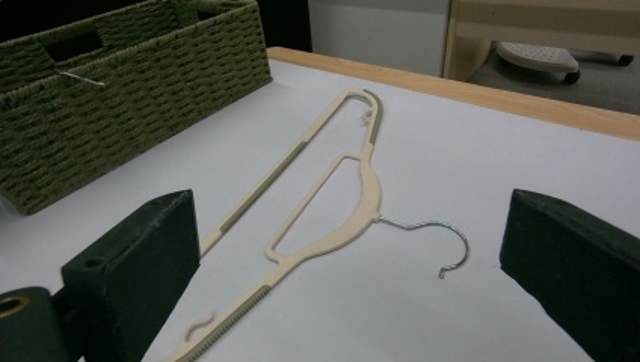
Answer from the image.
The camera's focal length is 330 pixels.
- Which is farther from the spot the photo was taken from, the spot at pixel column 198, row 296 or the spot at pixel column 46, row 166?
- The spot at pixel column 46, row 166.
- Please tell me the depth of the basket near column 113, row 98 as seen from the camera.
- Looks like 37.5 centimetres.
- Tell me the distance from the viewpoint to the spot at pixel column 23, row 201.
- It's 34.8 centimetres away.
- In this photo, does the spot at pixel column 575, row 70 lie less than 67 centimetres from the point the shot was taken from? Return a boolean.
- false
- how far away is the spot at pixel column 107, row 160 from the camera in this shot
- Depth: 39.3 centimetres.
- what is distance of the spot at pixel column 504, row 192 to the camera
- Close to 29.7 centimetres.
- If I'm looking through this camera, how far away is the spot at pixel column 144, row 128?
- The depth is 41.2 centimetres.
